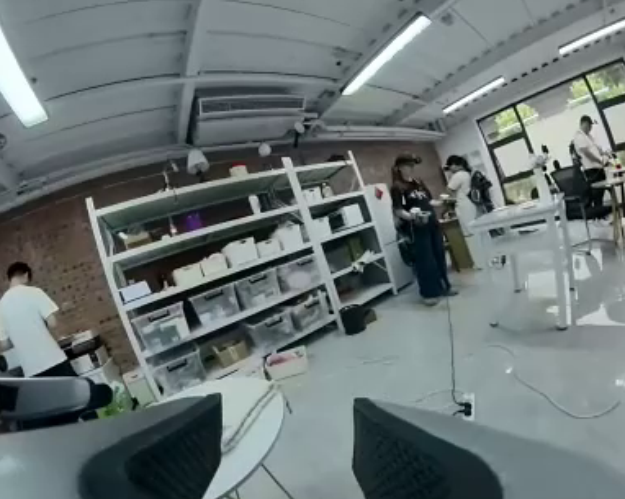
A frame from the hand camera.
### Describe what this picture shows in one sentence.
Seen between two dark-padded gripper jaws, a bright workshop has tall shelves of storage bins along a brick wall, several people standing around, and white tables on a glossy floor.

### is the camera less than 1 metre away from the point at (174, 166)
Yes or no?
no

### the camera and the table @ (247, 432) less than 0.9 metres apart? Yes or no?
yes

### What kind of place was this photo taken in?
An indoor workshop or studio

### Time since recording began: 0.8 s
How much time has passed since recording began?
0.8 seconds have passed since recording began.

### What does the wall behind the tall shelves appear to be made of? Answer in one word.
Brick

